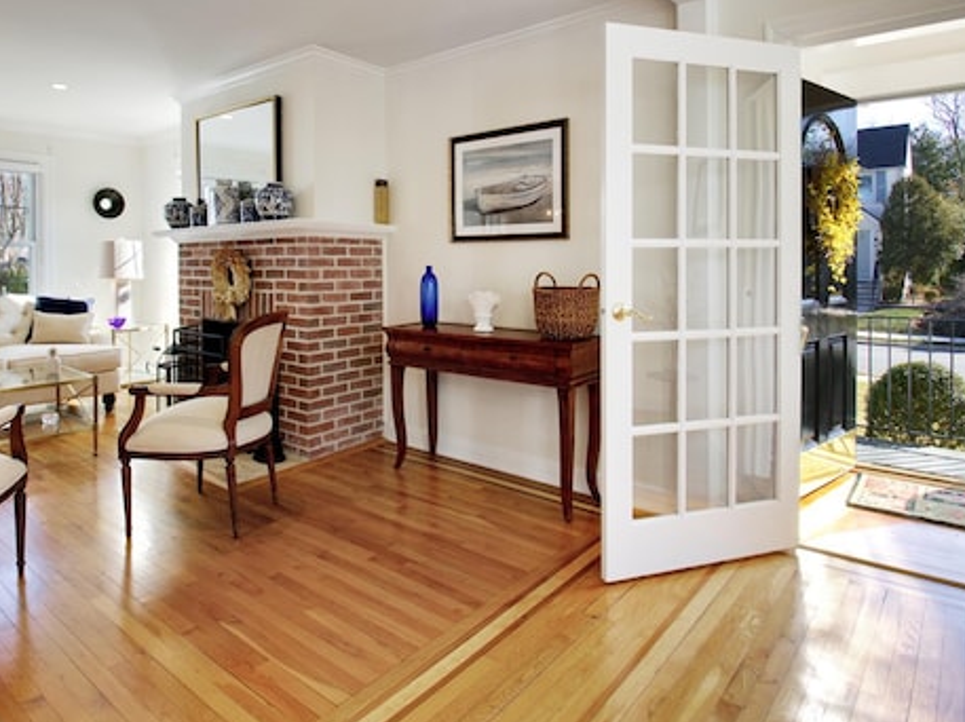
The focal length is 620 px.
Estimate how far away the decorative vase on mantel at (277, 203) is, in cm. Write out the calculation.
Endpoints: (253, 201), (294, 201)
Actual span ≈ 25.3 cm
Span in pixels = 294 - 253 = 41 px
Depth = focal length · actual span / span in pixels = 620 · 25.3 / 41 = 382.6 cm
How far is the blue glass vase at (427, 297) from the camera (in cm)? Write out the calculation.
Endpoints: (428, 265), (428, 329)
Actual span ≈ 36.6 cm
Span in pixels = 329 - 265 = 64 px
Depth = focal length · actual span / span in pixels = 620 · 36.6 / 64 = 354.6 cm
